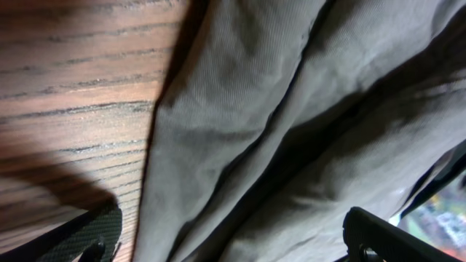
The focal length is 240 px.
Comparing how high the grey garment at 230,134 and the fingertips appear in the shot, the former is higher.
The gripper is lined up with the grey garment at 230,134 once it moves 0.0 centimeters to the left and 3.2 centimeters up.
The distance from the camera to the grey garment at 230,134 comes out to 8.9 centimeters.
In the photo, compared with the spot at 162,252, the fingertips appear higher.
